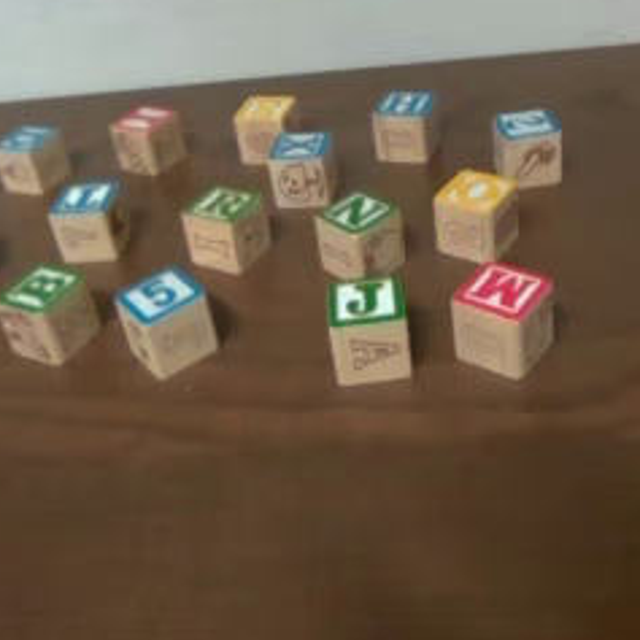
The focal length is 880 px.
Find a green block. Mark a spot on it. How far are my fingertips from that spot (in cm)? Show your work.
Where the fingertips would meet: at (335, 525), depth ≈ 9.5 cm
Green block: at (365, 301), depth ≈ 34.1 cm
Forward = object depth - fingertip depth = 34.1 - 9.5 = 24.6 cm
Right of the fingertips ≈ 1.1 cm
Down from the fingertips ≈ 0.3 cm
Distance = √(forward² + right² + down²) = √(24.6² + 1.1² + 0.3²) = 24.6 cm
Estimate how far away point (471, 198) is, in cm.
40.0
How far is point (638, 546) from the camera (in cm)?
26.9
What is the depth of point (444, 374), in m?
0.346
